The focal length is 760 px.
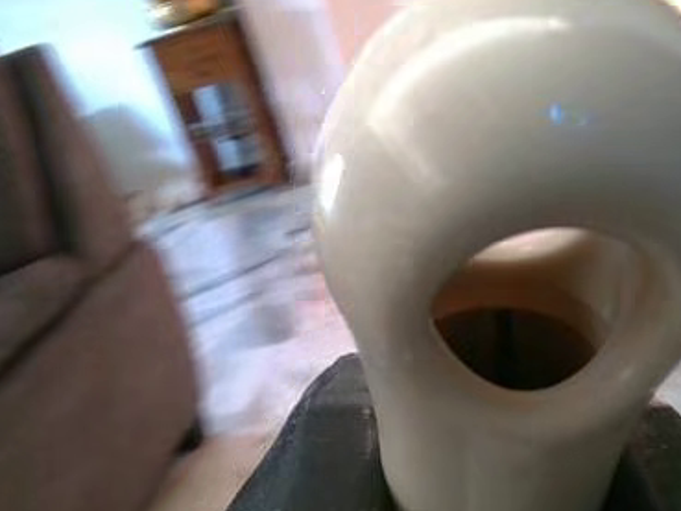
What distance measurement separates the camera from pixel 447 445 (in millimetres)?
58

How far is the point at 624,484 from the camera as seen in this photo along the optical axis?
0.235 ft

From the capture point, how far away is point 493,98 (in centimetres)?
6.9

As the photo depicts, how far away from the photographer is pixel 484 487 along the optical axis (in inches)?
2.31

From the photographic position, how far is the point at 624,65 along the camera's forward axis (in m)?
0.068

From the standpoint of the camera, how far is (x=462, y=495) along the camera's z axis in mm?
60

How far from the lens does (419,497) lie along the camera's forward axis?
6.3 centimetres
